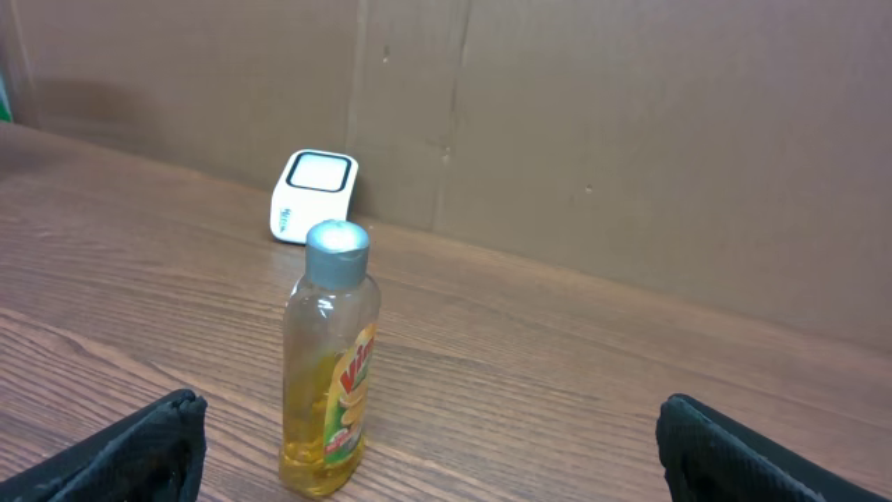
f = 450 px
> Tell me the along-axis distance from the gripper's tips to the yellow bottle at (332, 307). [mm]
I'd say 118mm.
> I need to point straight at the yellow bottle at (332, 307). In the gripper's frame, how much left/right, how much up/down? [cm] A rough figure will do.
It's 5cm left and 5cm down in the gripper's frame.
